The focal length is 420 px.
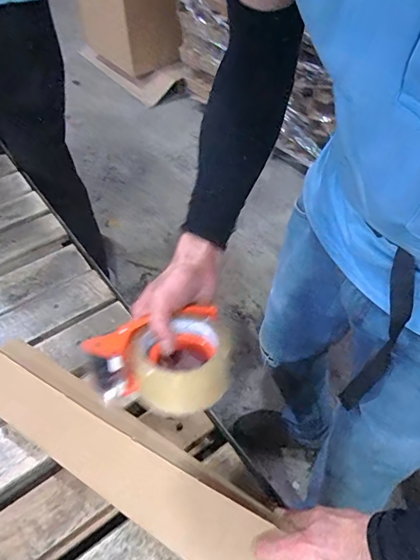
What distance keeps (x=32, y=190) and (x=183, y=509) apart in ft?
2.519

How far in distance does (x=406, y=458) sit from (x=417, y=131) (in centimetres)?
46.4

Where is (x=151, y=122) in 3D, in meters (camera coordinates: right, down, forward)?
(-0.299, -0.811, 2.112)

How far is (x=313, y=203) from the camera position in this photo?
581mm

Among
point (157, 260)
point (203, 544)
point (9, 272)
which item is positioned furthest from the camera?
point (157, 260)

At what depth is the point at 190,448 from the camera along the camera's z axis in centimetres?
62.3

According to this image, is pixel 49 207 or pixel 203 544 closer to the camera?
pixel 203 544

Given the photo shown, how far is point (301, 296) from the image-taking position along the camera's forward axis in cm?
67.3

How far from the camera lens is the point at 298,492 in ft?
3.548

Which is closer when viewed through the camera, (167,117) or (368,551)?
(368,551)

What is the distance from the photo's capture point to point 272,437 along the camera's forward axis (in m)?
1.173

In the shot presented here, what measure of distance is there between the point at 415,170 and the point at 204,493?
395 millimetres

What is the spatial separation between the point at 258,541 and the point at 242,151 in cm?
41.9

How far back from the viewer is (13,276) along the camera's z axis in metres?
0.805

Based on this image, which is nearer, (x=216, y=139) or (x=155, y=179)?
(x=216, y=139)

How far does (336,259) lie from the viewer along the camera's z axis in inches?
22.14

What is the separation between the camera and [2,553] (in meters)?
0.521

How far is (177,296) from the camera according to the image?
45.3 cm

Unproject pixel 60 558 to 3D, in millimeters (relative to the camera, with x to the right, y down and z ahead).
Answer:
(-189, 350, 541)

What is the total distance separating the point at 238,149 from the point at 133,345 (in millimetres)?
250

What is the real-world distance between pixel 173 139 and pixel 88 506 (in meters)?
1.762

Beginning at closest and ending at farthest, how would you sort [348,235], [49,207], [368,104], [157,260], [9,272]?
[368,104] → [348,235] → [9,272] → [49,207] → [157,260]

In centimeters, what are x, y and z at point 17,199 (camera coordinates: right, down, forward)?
(-44.0, -18.4, 94.0)
